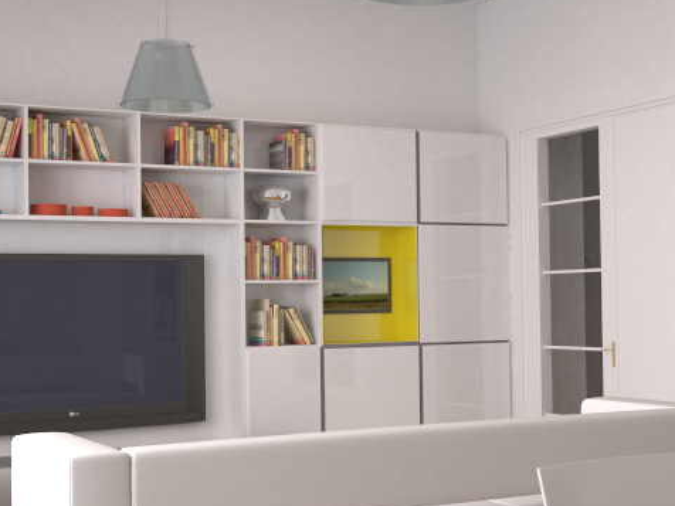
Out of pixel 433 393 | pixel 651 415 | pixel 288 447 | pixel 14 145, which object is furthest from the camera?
pixel 433 393

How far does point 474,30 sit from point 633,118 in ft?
6.60

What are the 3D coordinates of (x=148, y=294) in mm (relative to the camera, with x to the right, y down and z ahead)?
(-1182, 260, 8018)

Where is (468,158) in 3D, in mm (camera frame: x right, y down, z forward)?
(926, -670, 8832)

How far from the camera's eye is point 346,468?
4.10m

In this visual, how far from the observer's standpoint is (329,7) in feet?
29.0

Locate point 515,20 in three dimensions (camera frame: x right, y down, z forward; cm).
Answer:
(127, -166, 891)

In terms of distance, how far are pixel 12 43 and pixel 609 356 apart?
13.7 ft

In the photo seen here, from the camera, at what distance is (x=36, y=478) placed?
161 inches

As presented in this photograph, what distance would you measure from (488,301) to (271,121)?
2.02 m

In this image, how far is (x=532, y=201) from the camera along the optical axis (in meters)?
8.68

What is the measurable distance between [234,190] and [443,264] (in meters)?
1.55

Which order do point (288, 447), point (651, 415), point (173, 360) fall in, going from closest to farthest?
point (288, 447) → point (651, 415) → point (173, 360)

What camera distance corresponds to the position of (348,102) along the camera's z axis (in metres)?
8.88

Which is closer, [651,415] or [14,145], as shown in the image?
[651,415]

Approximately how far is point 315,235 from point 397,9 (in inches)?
74.1

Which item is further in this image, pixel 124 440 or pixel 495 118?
pixel 495 118

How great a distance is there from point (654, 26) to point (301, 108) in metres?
2.50

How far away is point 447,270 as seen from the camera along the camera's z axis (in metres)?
8.72

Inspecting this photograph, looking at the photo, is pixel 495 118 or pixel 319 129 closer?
pixel 319 129

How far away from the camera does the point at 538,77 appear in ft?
28.4

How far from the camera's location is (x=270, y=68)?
863cm

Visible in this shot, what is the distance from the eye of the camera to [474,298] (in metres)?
8.80
